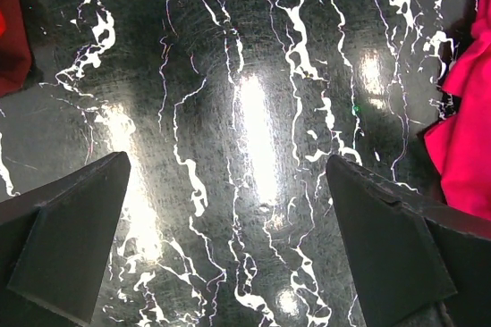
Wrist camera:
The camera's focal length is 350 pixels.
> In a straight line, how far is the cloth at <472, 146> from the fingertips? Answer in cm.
26
